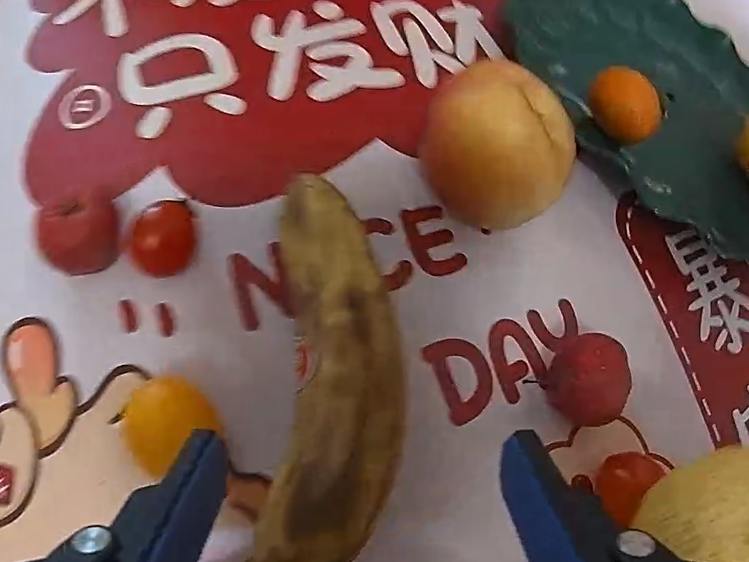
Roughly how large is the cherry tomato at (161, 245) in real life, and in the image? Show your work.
Physical size: about 2.8 cm
Edges: (161, 200), (161, 278)
Size in the image = 278 - 200 = 78 px
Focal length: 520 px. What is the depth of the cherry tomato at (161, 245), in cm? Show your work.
Distance from the camera = focal length * physical size / size in the image = 520 * 2.8 / 78 = 18.7 cm
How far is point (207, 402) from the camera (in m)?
0.153
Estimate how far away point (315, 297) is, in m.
0.160
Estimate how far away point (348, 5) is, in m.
0.260
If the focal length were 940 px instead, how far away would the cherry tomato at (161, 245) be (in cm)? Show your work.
Distance from the camera = focal length * physical size / size in the image = 940 * 2.8 / 78 = 33.7 cm
